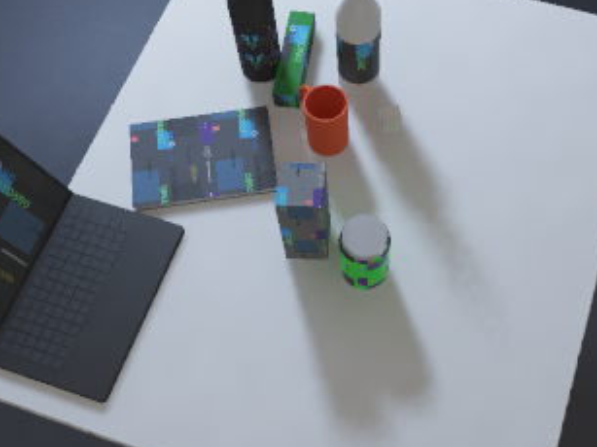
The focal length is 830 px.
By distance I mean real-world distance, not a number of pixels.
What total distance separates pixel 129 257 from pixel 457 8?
2.528ft

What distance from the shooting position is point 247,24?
139.0 centimetres

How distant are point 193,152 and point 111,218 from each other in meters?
0.180

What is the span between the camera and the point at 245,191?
142.1cm

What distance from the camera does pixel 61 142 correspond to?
2333 mm

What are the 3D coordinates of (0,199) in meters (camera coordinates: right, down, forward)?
(-0.467, -0.038, 1.338)

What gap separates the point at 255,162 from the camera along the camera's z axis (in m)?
1.445

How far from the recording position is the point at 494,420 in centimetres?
123.3

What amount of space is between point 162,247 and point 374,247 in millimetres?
372

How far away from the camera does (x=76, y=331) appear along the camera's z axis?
52.55 inches

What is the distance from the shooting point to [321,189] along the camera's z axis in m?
1.213

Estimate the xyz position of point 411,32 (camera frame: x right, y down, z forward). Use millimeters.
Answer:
(213, -361, 1564)

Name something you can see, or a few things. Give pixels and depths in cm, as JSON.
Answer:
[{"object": "box", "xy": [304, 210], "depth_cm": 121.5}, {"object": "bottle", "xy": [358, 32], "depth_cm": 134.5}]

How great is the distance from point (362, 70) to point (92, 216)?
523mm

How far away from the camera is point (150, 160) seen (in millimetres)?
1462
